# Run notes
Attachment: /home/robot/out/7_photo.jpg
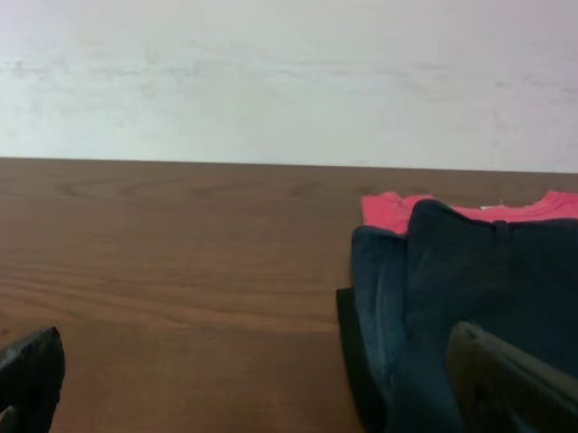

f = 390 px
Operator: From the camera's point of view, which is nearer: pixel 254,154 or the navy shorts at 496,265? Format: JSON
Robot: {"answer": "navy shorts at 496,265"}
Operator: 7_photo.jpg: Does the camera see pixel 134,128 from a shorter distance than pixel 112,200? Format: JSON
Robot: {"answer": false}
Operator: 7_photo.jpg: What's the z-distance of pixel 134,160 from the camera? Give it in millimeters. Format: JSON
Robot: {"answer_mm": 602}
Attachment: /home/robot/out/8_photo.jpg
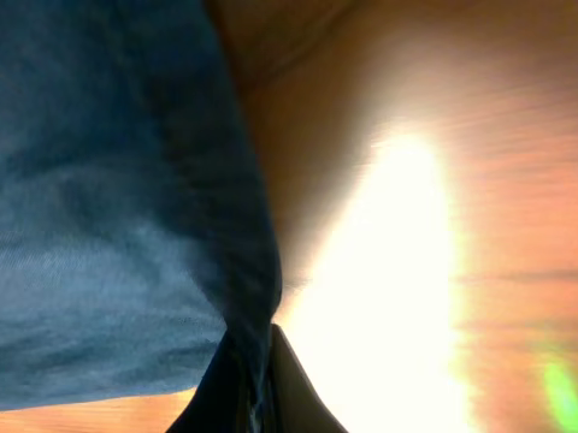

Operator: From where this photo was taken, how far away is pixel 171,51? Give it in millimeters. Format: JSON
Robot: {"answer_mm": 58}
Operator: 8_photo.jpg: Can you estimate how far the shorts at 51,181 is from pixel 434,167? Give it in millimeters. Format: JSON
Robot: {"answer_mm": 72}
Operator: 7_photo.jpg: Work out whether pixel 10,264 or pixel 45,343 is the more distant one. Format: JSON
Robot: {"answer": "pixel 10,264"}
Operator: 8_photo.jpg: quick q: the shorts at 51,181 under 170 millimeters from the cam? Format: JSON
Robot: {"answer": true}
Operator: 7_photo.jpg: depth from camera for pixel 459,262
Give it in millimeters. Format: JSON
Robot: {"answer_mm": 359}
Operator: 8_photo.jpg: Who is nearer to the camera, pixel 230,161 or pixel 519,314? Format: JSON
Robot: {"answer": "pixel 230,161"}
